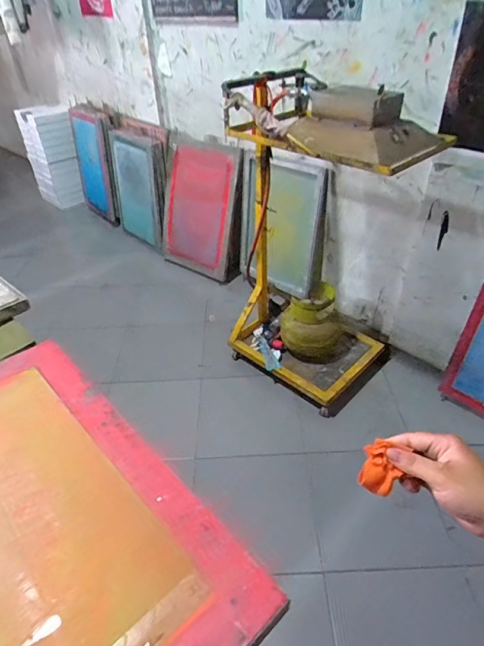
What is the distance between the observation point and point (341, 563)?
4.389ft

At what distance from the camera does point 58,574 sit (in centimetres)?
36.2

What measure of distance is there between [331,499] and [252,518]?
276mm

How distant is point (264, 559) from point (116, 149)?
234.2cm

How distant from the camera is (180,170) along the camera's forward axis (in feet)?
7.856

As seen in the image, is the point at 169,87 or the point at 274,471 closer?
the point at 274,471

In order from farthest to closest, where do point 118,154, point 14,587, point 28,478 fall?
point 118,154 > point 28,478 > point 14,587

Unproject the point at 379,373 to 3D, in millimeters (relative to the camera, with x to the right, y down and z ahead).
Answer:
(554, 204, 1675)

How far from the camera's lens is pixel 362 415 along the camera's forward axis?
167.6cm

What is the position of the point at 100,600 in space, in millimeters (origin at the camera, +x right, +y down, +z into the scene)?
(-118, 232, 348)

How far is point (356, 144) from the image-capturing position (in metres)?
1.162

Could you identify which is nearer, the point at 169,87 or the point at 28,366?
the point at 28,366

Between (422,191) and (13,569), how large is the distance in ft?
5.350

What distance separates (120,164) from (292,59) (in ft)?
4.338

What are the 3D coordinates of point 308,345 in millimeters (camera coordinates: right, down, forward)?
(270, 93, 1704)

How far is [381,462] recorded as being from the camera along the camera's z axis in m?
0.400

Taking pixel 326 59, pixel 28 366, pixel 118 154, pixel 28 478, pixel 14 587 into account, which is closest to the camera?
pixel 14 587

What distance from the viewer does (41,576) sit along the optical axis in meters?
0.360

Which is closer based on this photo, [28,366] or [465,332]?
[28,366]

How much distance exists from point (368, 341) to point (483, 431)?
20.57 inches

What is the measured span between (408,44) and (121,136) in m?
1.668

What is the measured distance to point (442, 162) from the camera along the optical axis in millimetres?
1372

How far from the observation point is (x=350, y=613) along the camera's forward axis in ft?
3.895
